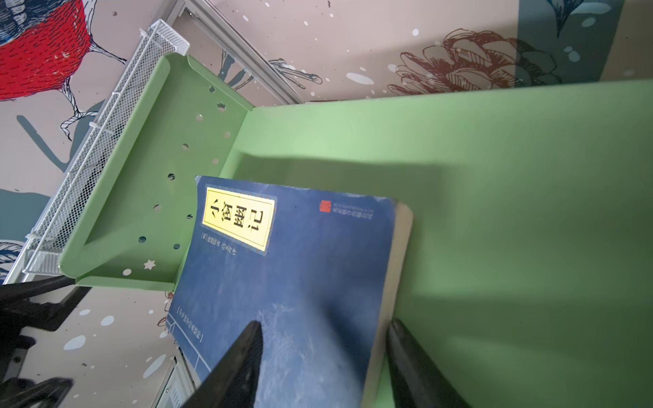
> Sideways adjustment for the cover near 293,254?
17mm to the left
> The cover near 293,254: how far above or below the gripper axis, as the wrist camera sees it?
4mm up
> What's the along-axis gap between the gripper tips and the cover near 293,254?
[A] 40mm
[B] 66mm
[A]
